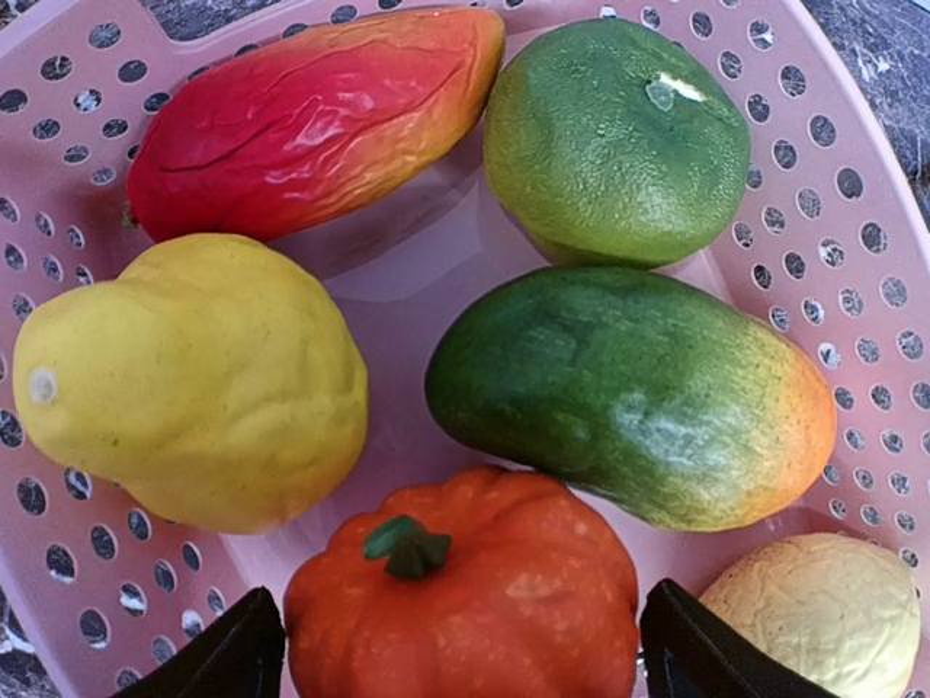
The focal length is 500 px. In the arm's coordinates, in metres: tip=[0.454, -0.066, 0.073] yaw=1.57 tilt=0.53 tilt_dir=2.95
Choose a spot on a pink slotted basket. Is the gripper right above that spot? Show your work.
Pink slotted basket: at (821, 253)
Where the gripper would land: (464, 615)
Offset right in the picture ≈ 0.102 m
Offset up in the picture ≈ 0.080 m
Picture right, in the arm's axes = (cos(yaw), sin(yaw)) = (cos(1.57), sin(1.57)) = (0.001, 1.000)
Picture up, in the arm's axes = (-sin(yaw), cos(yaw)) = (-1.000, 0.001)
Move = offset right * picture right + offset up * picture up = 0.102 * (0.001, 1.000) + 0.080 * (-1.000, 0.001) = (-0.080, 0.102) m
Goal = tip + move = (0.454, -0.066) + (-0.080, 0.102) = (0.374, 0.036) m
Length of the move = sqrt((-0.080)^2 + 0.102^2) = 0.130 m
Lined up (within 0.02 m)? 0.130 >= 0.02, so no
